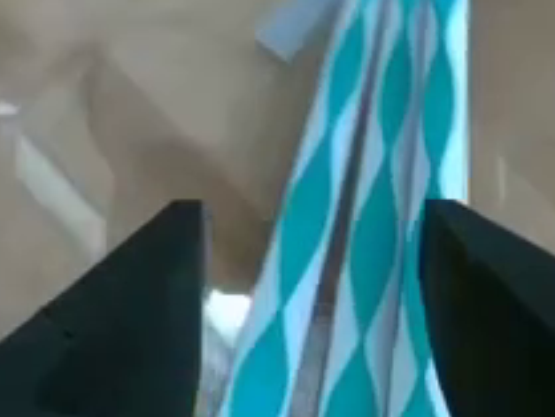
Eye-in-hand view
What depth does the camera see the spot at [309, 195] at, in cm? 16.7
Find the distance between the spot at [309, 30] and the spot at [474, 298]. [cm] 9.7
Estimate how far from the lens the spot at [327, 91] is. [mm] 166
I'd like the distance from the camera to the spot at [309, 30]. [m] 0.176
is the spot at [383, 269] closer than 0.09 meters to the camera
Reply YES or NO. NO
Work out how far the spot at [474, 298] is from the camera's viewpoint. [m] 0.091
